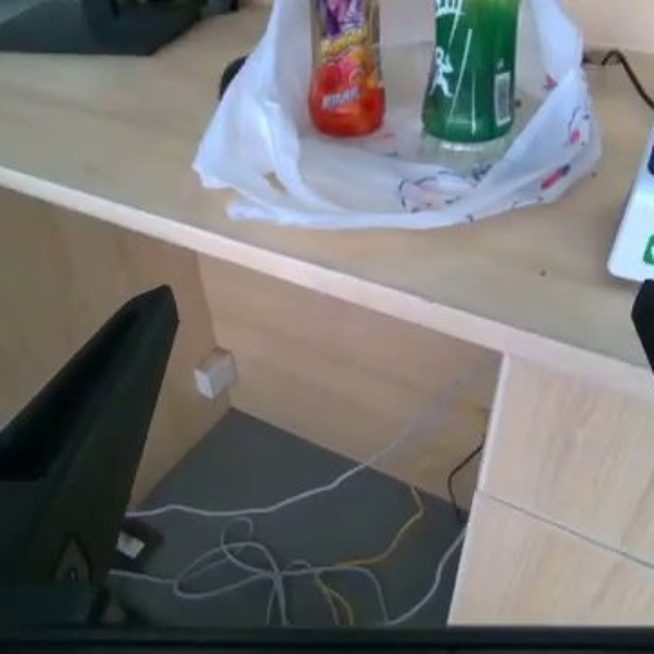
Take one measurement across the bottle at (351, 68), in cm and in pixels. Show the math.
Real size ≈ 5.2 cm
Edges: (313, 68), (380, 68)
Size in pixels = 380 - 313 = 67 px
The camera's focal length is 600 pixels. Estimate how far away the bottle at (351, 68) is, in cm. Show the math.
Distance = focal length * real size / size in pixels = 600 * 5.2 / 67 = 46.6 cm
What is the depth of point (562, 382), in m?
0.314
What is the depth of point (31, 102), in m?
0.573
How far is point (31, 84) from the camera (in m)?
0.609
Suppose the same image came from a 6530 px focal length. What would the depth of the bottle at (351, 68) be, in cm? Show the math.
Distance = focal length * real size / size in pixels = 6530 * 5.2 / 67 = 506.8 cm
